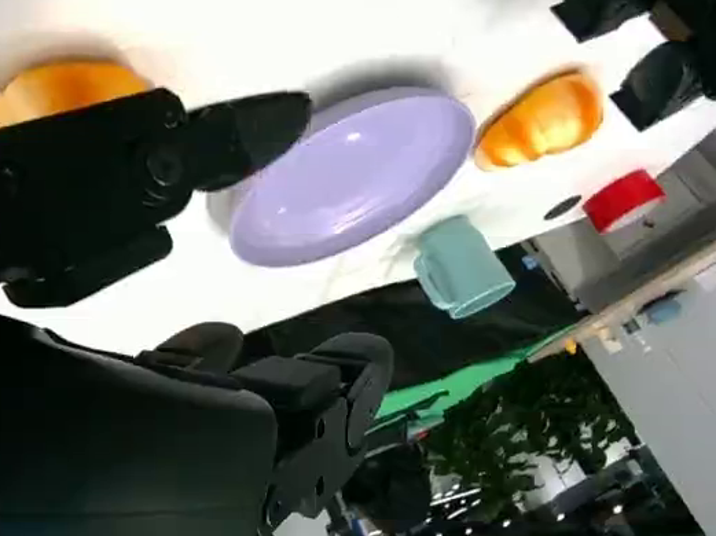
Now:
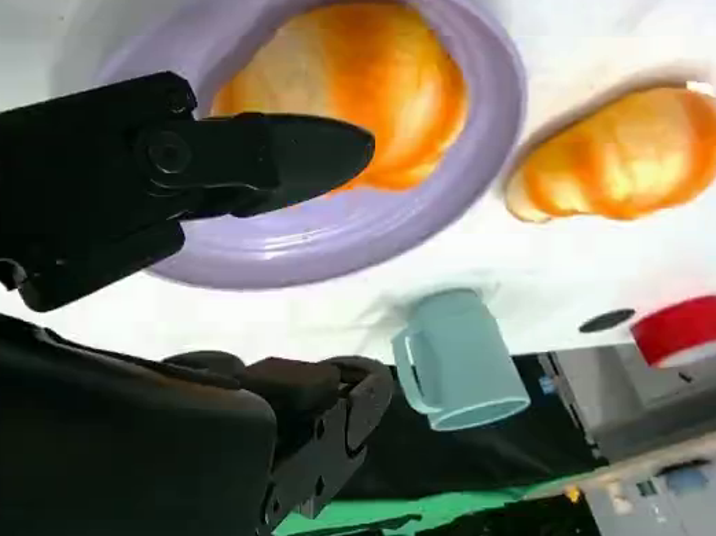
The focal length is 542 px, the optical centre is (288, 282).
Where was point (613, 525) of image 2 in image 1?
[609, 365]
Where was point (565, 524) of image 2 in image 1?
[570, 375]
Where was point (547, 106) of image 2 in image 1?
[490, 106]
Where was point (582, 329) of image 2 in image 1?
[546, 217]
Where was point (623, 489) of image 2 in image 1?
[612, 332]
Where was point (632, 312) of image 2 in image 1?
[580, 197]
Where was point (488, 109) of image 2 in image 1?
[457, 126]
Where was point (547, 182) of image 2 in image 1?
[498, 149]
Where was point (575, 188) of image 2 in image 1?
[516, 150]
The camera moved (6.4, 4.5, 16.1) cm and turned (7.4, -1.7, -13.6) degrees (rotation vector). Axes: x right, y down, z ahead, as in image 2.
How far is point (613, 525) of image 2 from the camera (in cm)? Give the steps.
Same point in image 1: (609, 365)
Lens distortion: small
Without the rotation = (609, 365) rotated by (-7.4, 1.7, 13.6) degrees = (605, 521)
Disparity in x = 605 - 613 = -8 px, too small to triangulate
Estimated depth ~ 215.7 cm
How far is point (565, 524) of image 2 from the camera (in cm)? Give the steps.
Same point in image 1: (570, 375)
Lens distortion: small
Without the rotation = (570, 375) rotated by (-7.4, 1.7, 13.6) degrees = (562, 521)
Disparity in x = 562 - 565 = -3 px, too small to triangulate
Estimated depth ~ 379.2 cm
